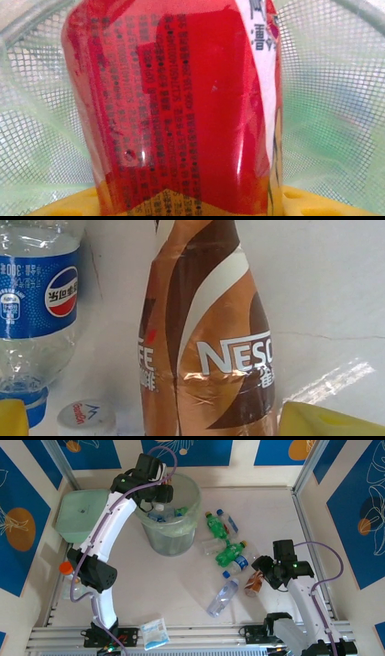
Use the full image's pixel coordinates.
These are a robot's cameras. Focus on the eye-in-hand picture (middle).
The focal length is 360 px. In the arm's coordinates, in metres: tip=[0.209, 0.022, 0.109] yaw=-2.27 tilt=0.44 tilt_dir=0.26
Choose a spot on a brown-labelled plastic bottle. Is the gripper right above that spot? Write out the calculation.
Brown-labelled plastic bottle: at (209, 346)
Spot straight below the gripper: (187, 370)
Offset right in the image ≈ 0.006 m
Offset up in the image ≈ 0.008 m
Image right, in the arm's axes = (cos(yaw), sin(yaw)) = (cos(-2.27), sin(-2.27)) = (-0.644, -0.765)
Image up, in the arm's axes = (-sin(yaw), cos(yaw)) = (0.765, -0.644)
Move = offset right × image right + offset up × image up = 0.006 × (-0.644, -0.765) + 0.008 × (0.765, -0.644) = (0.002, -0.010) m
Target = tip + move = (0.209, 0.022) + (0.002, -0.010) = (0.211, 0.012) m
Distance to move = √(0.002² + (-0.010)²) = 0.010 m
Lined up (within 0.02 m)? 0.010 < 0.02, so yes
